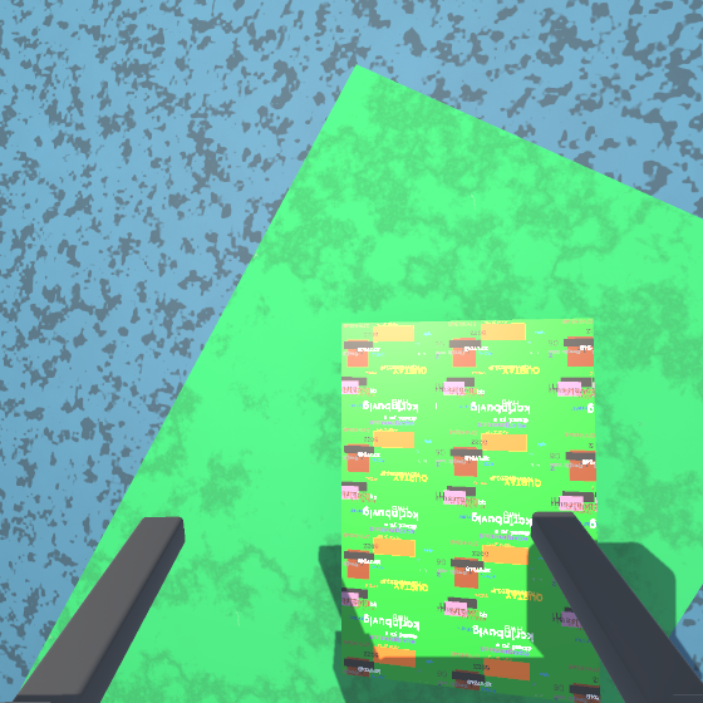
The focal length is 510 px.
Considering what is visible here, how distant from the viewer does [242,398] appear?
321mm

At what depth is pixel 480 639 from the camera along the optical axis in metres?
0.26

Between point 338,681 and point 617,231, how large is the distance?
0.30 m

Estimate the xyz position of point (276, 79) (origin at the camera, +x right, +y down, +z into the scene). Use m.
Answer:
(-0.048, -0.174, 0.328)

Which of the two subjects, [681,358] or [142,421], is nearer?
[681,358]

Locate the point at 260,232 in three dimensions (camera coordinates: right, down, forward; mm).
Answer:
(-58, -75, 326)

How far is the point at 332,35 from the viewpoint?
12.64 inches

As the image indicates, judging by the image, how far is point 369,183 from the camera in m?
0.31

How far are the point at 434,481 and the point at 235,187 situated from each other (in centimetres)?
21.9

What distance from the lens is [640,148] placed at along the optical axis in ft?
0.93

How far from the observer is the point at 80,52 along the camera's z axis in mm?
359

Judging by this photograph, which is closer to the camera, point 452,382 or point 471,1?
point 452,382

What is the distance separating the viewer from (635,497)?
27.3 centimetres

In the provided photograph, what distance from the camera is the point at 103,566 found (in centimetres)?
33.7

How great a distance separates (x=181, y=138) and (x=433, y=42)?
171 millimetres

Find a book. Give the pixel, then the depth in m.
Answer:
[465,502], 0.268 m

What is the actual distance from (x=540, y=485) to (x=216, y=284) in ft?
0.74
